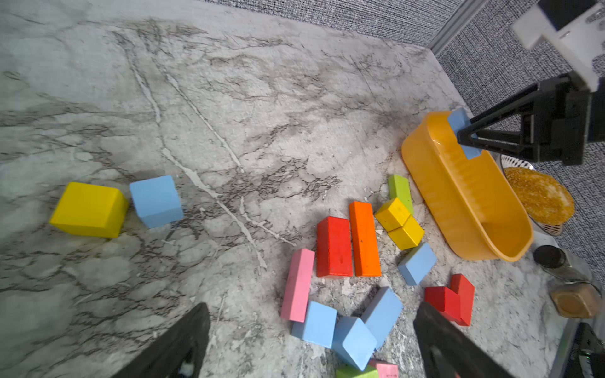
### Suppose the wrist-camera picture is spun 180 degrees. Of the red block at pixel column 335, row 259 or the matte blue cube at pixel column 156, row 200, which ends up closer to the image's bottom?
The matte blue cube

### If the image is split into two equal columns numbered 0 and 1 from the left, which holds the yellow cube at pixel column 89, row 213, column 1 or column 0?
Column 0

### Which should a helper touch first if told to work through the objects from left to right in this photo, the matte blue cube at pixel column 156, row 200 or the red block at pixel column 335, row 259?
The matte blue cube

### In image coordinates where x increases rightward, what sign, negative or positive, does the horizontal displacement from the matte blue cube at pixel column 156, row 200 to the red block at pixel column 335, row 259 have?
Positive

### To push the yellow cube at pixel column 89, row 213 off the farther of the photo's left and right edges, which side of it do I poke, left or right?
Left

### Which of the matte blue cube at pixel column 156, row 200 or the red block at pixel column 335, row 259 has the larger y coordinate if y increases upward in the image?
The matte blue cube

